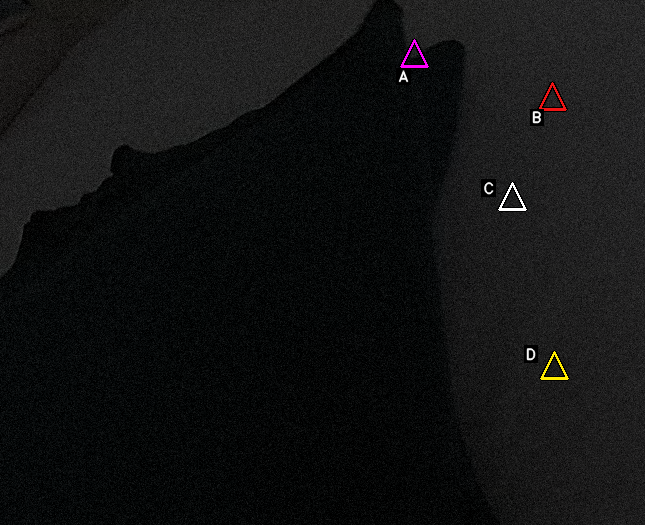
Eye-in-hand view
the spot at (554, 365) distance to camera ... 5.6 in
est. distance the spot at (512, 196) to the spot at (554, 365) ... 2.7 in
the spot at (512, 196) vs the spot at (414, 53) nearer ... The spot at (512, 196)
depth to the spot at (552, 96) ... 8.6 in
